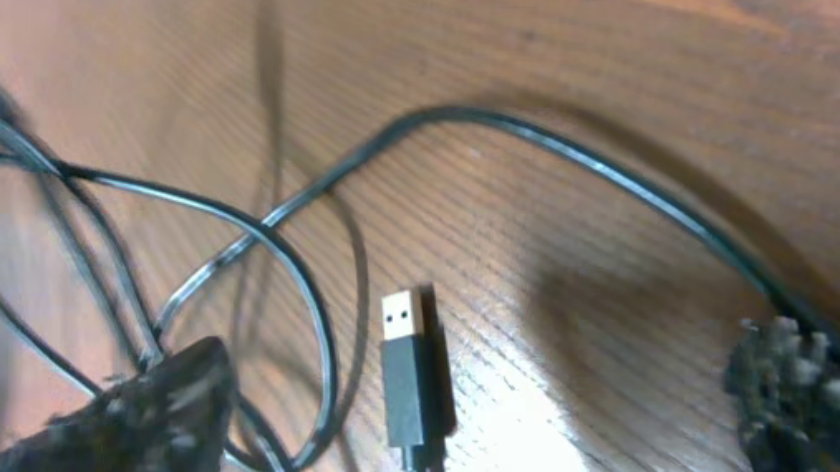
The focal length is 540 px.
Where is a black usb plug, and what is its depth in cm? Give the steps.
Position in the image: (411, 383)
Edges: (385, 393), (436, 389)
Size in the image = sqrt((436 - 385)^2 + (393 - 389)^2) = 51 px
Actual size: about 1.4 cm
Distance from the camera = focal length * actual size / size in the image = 540 * 1.4 / 51 = 14.8 cm
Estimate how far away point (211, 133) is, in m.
0.241
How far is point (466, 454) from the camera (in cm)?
13.4
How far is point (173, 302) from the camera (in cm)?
23.1
